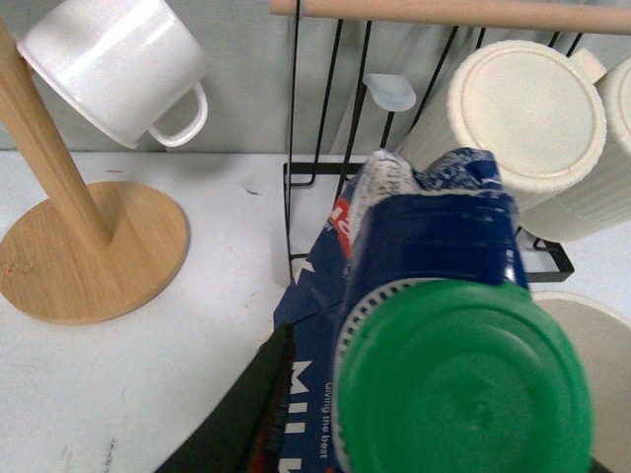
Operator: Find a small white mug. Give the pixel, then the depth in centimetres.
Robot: <113, 59>, 17.9 cm
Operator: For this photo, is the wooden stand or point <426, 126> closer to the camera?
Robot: Point <426, 126>
